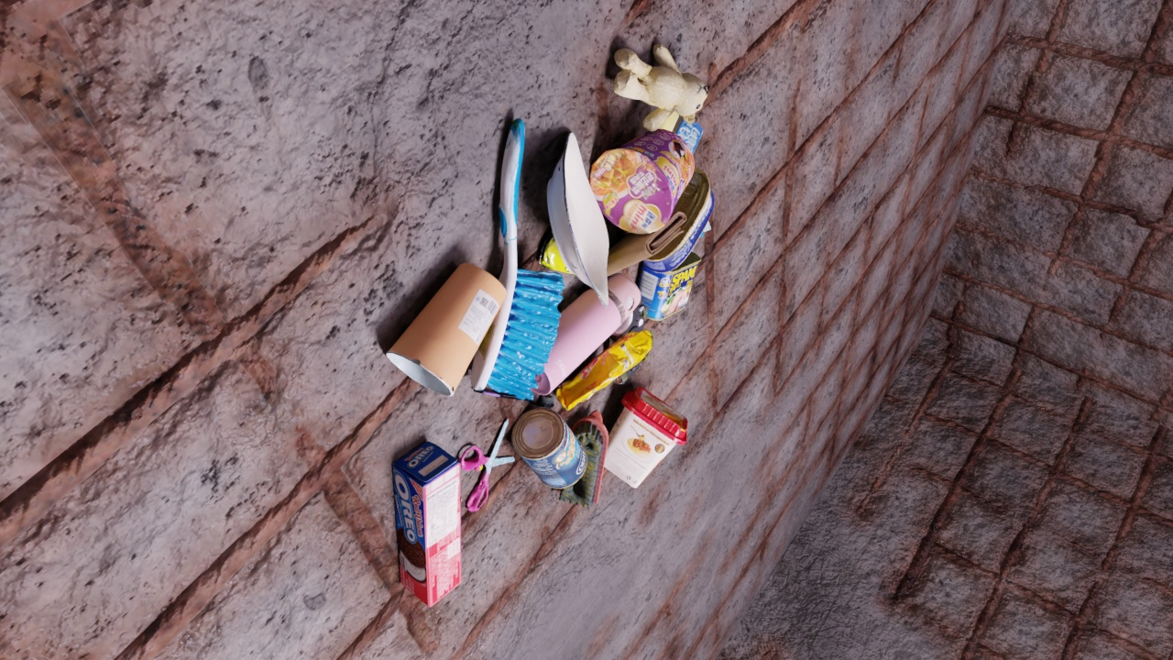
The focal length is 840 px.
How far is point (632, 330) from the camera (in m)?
1.202
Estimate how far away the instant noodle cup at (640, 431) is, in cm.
131.7
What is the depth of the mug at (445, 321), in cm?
85.8
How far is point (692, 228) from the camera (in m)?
1.139
